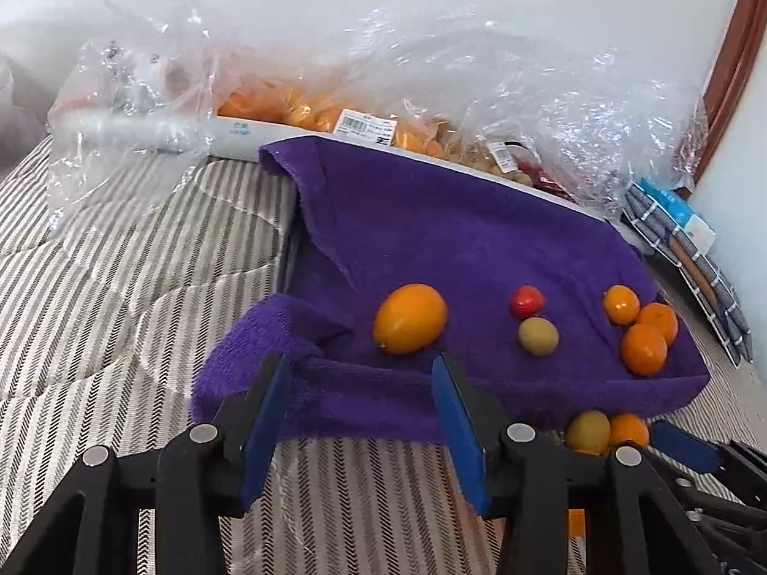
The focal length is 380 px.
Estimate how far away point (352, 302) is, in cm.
20.3
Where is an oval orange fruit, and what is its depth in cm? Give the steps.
Location: (410, 319)
Edges: (374, 341), (442, 298)
Apparent span = √((442 - 374)² + (341 - 298)²) = 80 px
Physical span ≈ 4.1 cm
Distance = focal length × physical span / apparent span = 380 × 4.1 / 80 = 19.5 cm
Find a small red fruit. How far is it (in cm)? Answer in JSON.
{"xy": [526, 303], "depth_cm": 22.7}
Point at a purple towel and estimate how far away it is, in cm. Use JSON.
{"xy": [390, 222], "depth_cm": 27.6}
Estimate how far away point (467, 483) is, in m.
0.07
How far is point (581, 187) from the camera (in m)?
0.37
